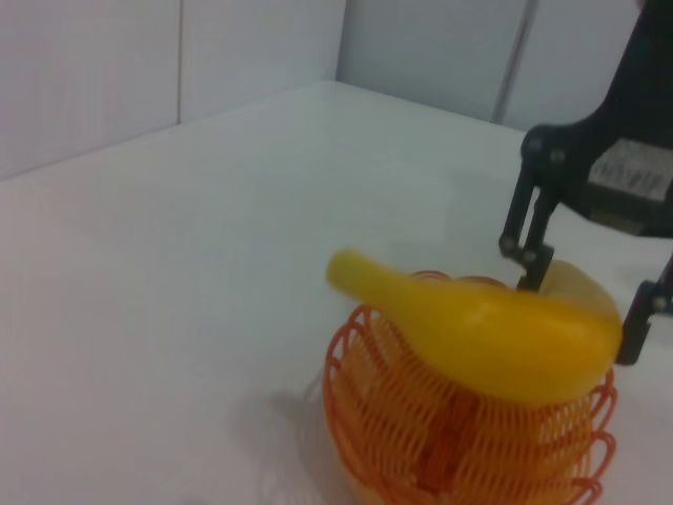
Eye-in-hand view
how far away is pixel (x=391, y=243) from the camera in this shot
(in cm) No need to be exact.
The depth is 50cm.
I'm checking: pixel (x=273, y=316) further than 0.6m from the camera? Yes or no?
No
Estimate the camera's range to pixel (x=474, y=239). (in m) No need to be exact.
I'd estimate 0.53m.
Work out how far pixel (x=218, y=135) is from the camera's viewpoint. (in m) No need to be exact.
Close to 0.66m.
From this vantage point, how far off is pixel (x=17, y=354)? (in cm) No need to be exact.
That's 33cm.
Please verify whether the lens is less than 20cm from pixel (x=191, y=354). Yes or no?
No
